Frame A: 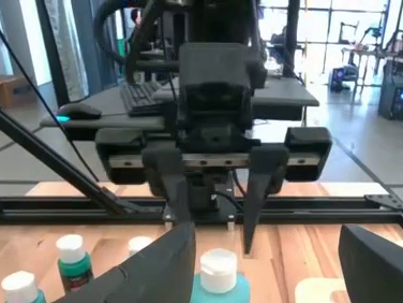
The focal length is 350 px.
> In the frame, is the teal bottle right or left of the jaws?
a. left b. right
a
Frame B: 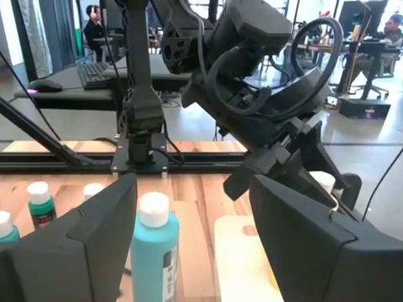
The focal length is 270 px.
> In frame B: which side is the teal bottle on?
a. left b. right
a
